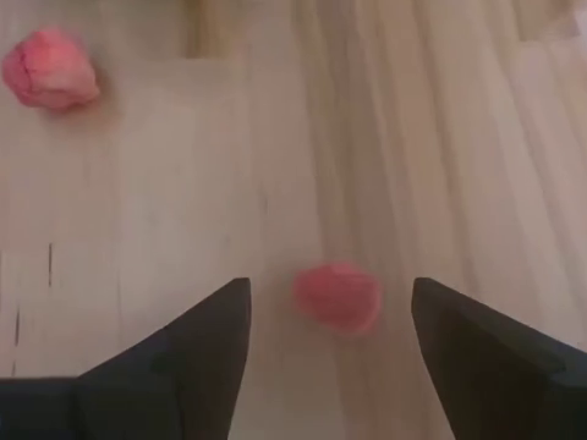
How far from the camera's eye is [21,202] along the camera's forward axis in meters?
0.14

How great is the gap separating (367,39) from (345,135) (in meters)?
0.04

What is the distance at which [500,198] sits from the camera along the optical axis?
0.14 m

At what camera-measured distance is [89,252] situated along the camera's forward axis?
0.13 meters

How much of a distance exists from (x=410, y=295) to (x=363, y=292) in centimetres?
2.6

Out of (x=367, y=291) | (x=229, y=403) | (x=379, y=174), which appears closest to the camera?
(x=229, y=403)

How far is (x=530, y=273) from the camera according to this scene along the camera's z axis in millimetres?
137

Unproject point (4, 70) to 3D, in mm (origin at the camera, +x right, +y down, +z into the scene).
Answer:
(-92, -48, 127)

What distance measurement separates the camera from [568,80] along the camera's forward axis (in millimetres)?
154

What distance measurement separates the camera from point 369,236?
13.7 cm

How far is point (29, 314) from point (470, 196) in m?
0.15

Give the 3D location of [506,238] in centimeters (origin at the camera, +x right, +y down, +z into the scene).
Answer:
(7.6, 0.7, 13.9)

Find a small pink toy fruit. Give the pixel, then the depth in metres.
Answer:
(336, 297), 0.116 metres

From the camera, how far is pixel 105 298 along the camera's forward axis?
5.10 inches

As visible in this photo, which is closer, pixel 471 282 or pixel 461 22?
pixel 471 282

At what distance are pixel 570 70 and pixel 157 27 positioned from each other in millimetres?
163

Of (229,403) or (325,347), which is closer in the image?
(229,403)

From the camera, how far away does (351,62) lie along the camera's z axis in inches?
5.98
